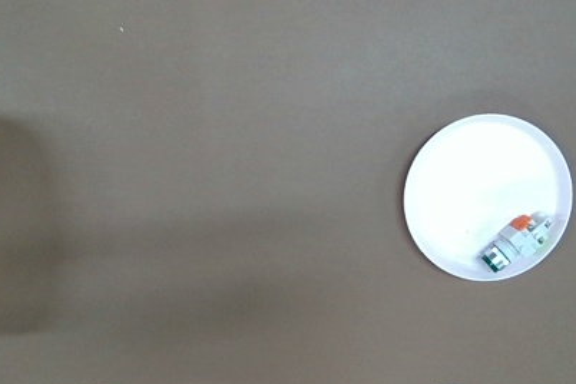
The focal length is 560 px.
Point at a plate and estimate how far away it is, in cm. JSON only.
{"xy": [490, 169], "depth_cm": 61.7}
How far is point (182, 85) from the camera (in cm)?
61.4
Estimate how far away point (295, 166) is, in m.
0.623
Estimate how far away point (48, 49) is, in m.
0.611
